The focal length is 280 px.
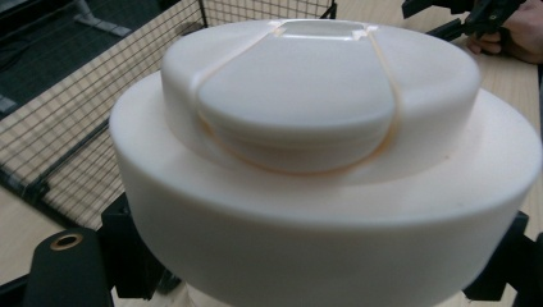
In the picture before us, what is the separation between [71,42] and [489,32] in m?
2.106

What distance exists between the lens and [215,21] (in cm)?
50.1

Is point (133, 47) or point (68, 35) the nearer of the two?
point (133, 47)

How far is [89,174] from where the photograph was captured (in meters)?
0.306

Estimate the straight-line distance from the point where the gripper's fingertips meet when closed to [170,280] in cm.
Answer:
18.4

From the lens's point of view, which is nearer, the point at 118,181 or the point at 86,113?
the point at 118,181

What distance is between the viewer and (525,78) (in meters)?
0.369

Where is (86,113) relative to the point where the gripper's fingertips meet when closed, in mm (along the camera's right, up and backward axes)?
(-256, 62, -254)

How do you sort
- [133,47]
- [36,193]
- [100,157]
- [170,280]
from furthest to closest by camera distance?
1. [133,47]
2. [100,157]
3. [36,193]
4. [170,280]

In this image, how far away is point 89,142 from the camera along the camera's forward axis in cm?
33.7

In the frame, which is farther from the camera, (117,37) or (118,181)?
(117,37)

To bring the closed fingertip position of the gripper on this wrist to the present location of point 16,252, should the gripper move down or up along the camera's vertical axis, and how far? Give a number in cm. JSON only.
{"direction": "down", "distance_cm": 8.4}

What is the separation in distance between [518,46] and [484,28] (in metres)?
0.107

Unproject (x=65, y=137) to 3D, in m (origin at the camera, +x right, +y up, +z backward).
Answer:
(-0.256, 0.020, -0.343)

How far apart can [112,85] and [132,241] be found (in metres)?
0.400

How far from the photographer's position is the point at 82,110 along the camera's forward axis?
1.215ft

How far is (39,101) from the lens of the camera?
0.385 metres

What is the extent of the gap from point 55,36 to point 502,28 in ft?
7.457

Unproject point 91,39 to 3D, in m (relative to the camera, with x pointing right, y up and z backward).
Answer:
(-1.122, 0.717, -1.718)

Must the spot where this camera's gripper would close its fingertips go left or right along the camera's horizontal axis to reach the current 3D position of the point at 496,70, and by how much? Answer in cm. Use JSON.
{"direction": "right", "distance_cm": 30.1}

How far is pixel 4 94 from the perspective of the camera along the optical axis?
1.435m

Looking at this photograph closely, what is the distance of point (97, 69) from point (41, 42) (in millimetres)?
1836

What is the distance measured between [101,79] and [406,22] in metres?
0.500

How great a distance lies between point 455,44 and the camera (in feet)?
1.387

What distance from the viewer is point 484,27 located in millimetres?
321

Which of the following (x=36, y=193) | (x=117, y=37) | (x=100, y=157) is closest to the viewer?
(x=36, y=193)

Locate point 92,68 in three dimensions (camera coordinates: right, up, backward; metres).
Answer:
(-0.277, 0.133, -0.428)
